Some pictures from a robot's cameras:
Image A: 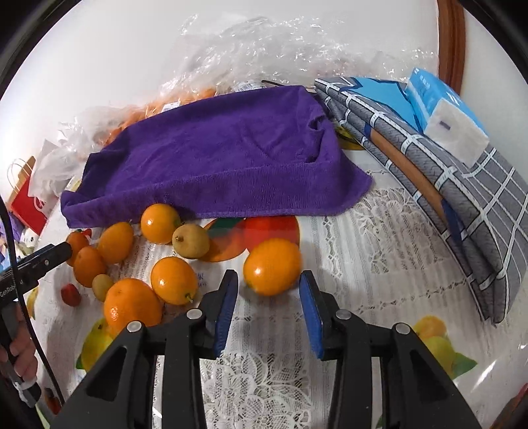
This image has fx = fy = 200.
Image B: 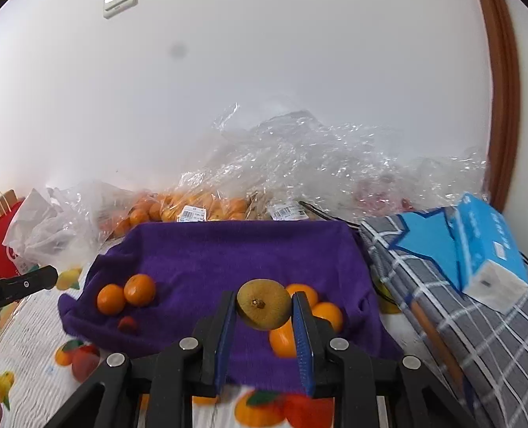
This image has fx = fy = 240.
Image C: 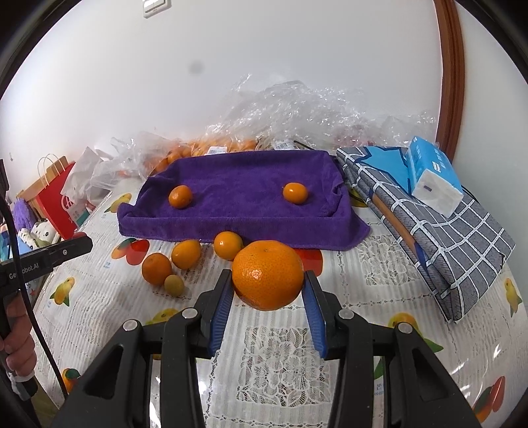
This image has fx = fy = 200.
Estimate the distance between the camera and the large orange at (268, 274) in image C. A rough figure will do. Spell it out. One hundred two millimetres
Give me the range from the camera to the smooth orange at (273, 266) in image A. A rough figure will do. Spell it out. One hundred seven millimetres
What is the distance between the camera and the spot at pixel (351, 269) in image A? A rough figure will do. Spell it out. One hundred twenty-five millimetres
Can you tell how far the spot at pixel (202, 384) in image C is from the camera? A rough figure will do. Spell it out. One hundred thirty-one millimetres
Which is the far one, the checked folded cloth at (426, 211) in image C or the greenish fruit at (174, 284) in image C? The checked folded cloth
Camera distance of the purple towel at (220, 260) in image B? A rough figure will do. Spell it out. Three hundred twenty-two millimetres
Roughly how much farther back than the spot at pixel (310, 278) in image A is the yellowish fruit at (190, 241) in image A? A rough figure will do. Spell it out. Twenty-five millimetres
